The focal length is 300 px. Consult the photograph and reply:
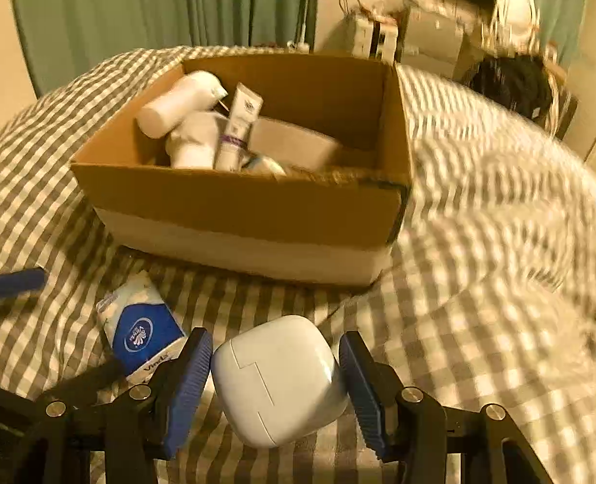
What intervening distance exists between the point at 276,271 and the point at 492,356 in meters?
0.143

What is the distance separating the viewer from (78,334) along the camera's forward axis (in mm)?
179

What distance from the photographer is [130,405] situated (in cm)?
6.1

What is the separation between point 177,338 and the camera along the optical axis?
17.5 centimetres

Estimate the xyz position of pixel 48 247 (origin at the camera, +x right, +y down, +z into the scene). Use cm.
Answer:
(-21.8, 0.2, 19.4)

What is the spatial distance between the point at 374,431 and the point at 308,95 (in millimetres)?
289

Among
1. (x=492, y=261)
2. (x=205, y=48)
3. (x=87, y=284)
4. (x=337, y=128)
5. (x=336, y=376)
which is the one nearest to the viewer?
(x=336, y=376)

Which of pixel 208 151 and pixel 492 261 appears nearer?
pixel 492 261

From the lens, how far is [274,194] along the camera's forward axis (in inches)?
5.61

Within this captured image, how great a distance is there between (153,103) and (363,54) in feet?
5.758

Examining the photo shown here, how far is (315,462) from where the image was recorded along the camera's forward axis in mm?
99

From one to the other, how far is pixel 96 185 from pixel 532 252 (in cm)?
34.1

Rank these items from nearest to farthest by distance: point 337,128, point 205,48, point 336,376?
point 336,376 → point 337,128 → point 205,48

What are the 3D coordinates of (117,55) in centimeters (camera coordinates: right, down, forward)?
(-29.6, -32.5, 36.4)

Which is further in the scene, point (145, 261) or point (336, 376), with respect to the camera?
point (145, 261)

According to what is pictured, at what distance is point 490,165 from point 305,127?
0.207 meters

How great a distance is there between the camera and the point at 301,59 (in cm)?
24.8

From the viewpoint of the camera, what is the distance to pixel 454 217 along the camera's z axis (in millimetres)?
235

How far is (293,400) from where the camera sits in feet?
0.309

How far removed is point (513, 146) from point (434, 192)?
304mm

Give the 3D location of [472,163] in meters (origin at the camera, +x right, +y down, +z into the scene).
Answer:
(0.196, -0.090, 0.285)

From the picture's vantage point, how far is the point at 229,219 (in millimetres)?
162

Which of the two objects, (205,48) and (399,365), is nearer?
(399,365)
